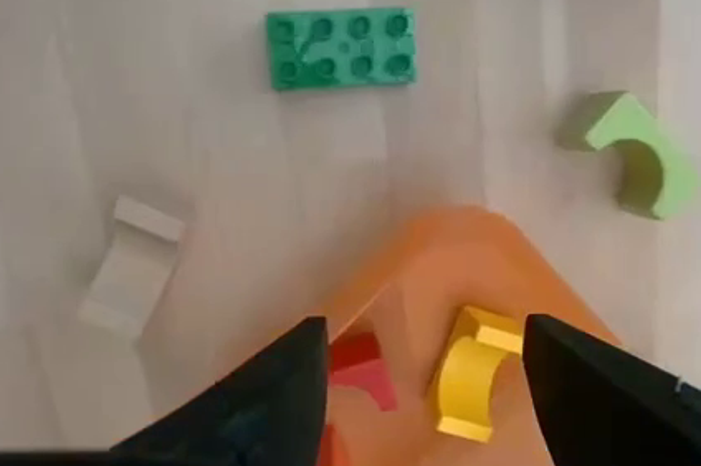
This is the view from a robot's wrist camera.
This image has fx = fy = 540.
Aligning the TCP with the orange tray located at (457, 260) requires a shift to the right.
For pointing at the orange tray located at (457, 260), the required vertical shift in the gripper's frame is down.
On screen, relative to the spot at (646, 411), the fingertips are higher.
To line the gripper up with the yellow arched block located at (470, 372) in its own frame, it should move 1.6 in to the right and 4.0 in down.
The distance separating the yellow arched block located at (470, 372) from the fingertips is 7.4 in.
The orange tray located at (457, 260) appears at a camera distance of 11.2 in.
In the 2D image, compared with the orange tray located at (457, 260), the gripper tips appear lower.
